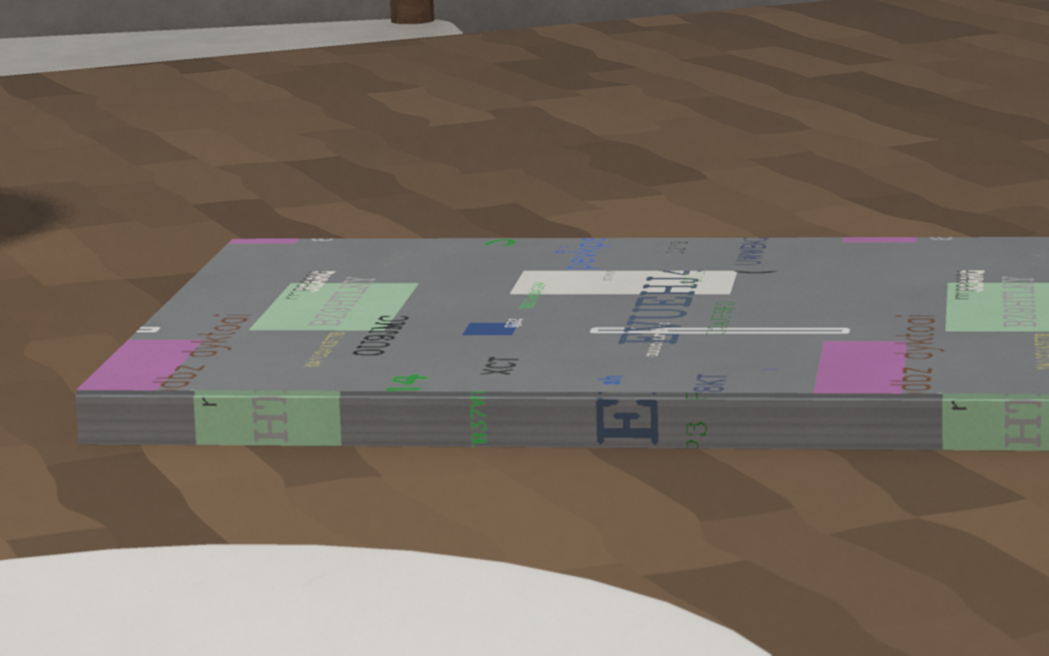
<question>the camera and pixel (x=623, y=225) less than 1.9m apart? Return a boolean.</question>
<answer>true</answer>
<question>depth of pixel (x=775, y=444)
I need it in m. Reply in plain English.</question>
<answer>Estimated at 0.583m.</answer>
<question>Need depth of pixel (x=592, y=567) from the camera. I need it in m. Reply in plain English.</question>
<answer>Around 0.520m.</answer>
<question>how far away is pixel (x=725, y=271) from the camera in this shot
I need it in m. Reply in plain English.</question>
<answer>Pixel (x=725, y=271) sits about 0.677m away.</answer>
